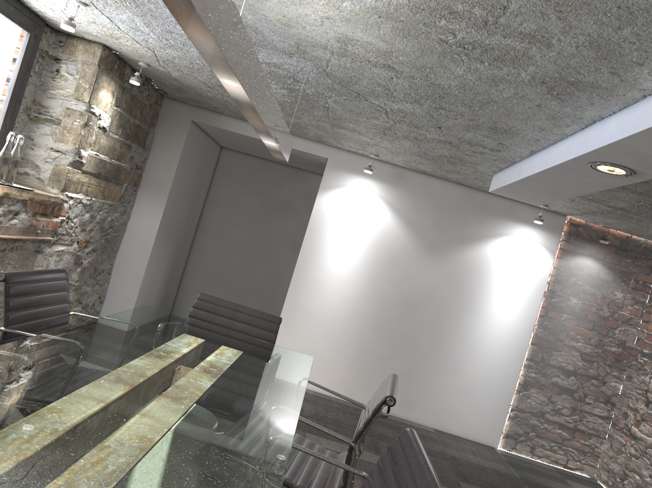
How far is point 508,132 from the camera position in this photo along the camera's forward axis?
3.25 m

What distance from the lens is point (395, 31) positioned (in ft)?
7.60

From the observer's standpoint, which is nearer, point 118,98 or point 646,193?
point 646,193

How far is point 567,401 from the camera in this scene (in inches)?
165

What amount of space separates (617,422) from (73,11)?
3959 mm

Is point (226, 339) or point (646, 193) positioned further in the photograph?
point (646, 193)

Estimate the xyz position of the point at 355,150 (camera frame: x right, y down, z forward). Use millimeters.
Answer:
(257, -819, 5183)

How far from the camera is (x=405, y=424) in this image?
513 cm

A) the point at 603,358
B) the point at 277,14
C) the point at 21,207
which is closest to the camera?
the point at 277,14

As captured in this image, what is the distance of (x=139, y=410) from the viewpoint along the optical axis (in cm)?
157

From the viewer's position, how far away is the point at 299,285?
5.33m

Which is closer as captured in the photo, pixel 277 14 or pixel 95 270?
pixel 277 14

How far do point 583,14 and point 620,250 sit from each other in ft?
8.95

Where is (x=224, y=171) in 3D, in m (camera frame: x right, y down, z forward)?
(-1.15, -0.83, 6.74)

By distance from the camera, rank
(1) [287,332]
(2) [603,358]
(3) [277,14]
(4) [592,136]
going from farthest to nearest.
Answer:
(1) [287,332] > (2) [603,358] > (4) [592,136] > (3) [277,14]

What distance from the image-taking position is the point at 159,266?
227 inches

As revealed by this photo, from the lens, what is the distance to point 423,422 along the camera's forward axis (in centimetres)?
529

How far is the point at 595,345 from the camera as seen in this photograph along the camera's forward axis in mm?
4029

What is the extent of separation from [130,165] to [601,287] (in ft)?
12.5

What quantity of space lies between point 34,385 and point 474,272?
169 inches

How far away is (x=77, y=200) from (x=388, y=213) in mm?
2576

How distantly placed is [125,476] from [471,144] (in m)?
3.08

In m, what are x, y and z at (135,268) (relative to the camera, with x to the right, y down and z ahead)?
(-1.72, 0.22, 5.37)
